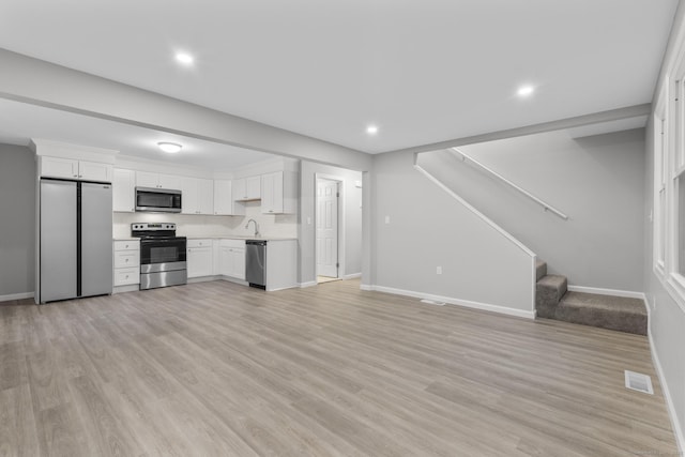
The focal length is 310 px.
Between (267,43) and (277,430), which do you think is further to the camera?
(267,43)

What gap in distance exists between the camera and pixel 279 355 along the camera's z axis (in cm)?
279

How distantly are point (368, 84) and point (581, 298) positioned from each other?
12.4 ft

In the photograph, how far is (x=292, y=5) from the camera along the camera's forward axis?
181 centimetres

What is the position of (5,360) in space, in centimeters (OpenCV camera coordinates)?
(-289, 113, 270)

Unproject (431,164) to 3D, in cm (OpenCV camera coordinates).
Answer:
(165, -118, 579)

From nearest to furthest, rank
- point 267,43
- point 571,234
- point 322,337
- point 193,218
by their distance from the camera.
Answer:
point 267,43 → point 322,337 → point 571,234 → point 193,218

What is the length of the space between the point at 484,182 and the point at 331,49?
3958mm

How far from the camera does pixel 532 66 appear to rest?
2500 mm

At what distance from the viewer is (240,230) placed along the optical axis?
7.45 meters

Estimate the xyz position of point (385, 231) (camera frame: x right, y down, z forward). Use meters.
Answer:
(0.75, 0.06, 5.46)

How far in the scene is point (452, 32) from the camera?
206cm

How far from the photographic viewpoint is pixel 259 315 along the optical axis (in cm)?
405

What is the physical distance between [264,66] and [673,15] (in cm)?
267

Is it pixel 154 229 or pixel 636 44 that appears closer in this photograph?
pixel 636 44

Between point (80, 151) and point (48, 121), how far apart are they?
4.35 feet

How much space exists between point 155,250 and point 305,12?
537 centimetres

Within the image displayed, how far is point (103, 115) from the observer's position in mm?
2680

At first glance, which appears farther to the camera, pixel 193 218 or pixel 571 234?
pixel 193 218

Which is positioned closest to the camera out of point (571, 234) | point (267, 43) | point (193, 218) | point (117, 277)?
point (267, 43)

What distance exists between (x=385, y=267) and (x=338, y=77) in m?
3.48

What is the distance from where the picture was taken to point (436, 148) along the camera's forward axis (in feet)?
15.8

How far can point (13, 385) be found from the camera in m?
2.27
